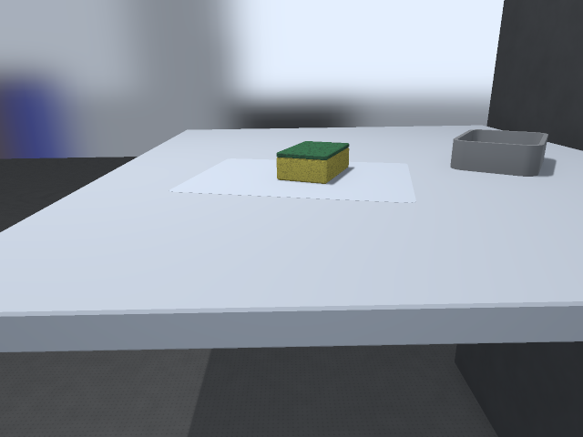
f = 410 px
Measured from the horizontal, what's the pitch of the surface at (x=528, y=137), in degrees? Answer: approx. 89°
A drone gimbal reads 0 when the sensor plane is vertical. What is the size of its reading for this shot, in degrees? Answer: approx. 19°
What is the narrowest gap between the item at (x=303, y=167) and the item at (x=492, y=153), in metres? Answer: approx. 0.155 metres
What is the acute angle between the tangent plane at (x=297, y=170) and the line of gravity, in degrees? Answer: approx. 0°
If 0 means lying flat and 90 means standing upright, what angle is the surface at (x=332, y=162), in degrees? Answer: approx. 89°
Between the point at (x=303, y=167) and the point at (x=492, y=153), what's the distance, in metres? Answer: approx. 0.270 metres
